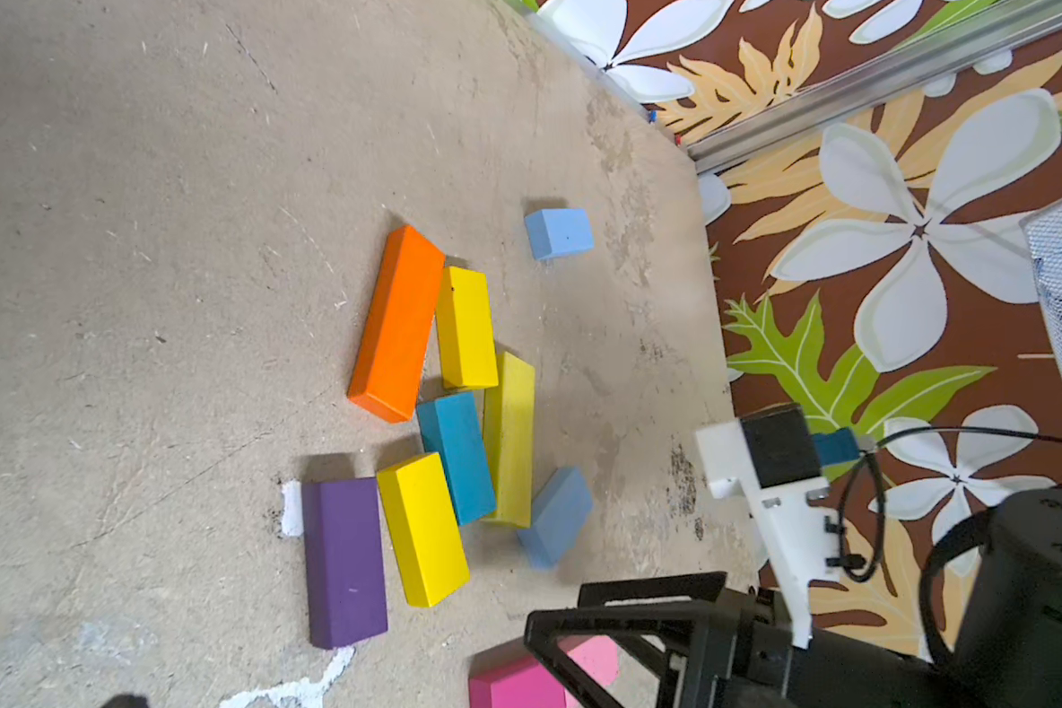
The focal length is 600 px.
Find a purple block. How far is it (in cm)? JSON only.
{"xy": [343, 526], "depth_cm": 24.3}
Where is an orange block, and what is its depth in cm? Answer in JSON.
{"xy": [408, 283], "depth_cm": 29.4}
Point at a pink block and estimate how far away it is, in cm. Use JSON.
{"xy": [522, 698], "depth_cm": 30.3}
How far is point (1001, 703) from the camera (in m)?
0.197
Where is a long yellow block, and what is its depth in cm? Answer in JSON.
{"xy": [509, 403], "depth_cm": 33.9}
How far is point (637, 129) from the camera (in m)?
0.579
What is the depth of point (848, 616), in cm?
63.4
